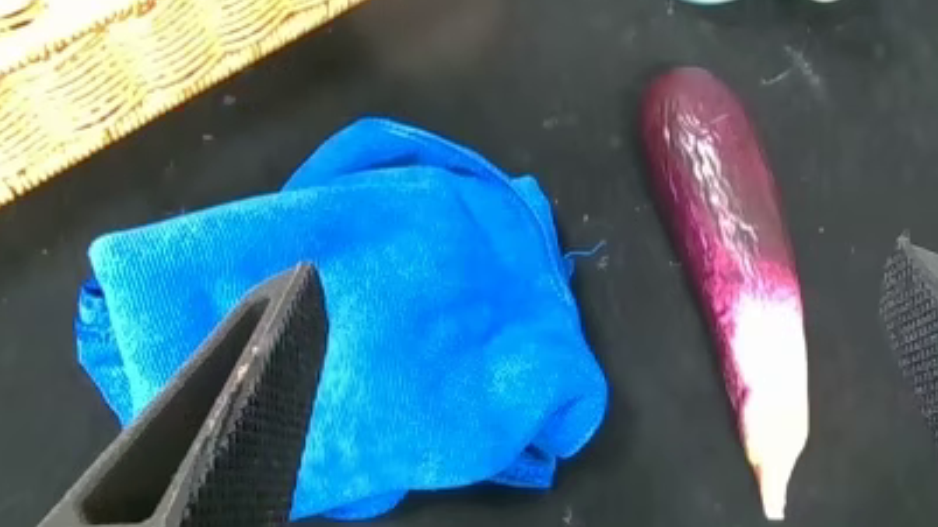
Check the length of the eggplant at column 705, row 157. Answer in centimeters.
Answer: about 15.1 cm
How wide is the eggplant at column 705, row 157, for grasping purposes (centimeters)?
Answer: about 3.4 cm
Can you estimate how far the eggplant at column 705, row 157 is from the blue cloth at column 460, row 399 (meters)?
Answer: about 0.127 m
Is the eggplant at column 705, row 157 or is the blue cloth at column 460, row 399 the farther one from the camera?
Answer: the eggplant
